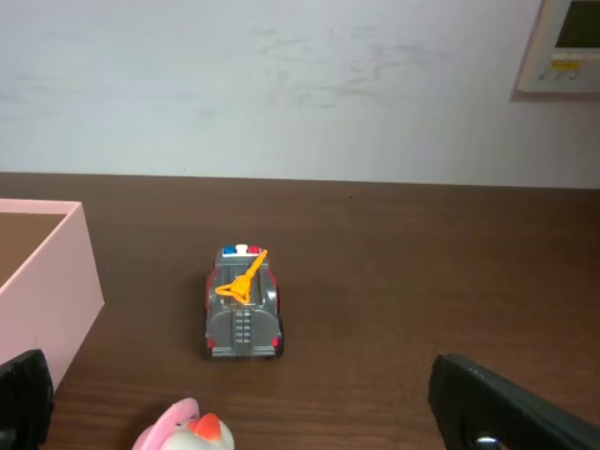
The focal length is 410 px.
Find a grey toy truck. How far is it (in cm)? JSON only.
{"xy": [243, 304], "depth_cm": 27.4}
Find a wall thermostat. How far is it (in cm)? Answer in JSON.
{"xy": [589, 45], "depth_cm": 50.0}
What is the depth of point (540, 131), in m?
0.566
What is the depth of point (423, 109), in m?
0.560
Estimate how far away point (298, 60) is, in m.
0.538
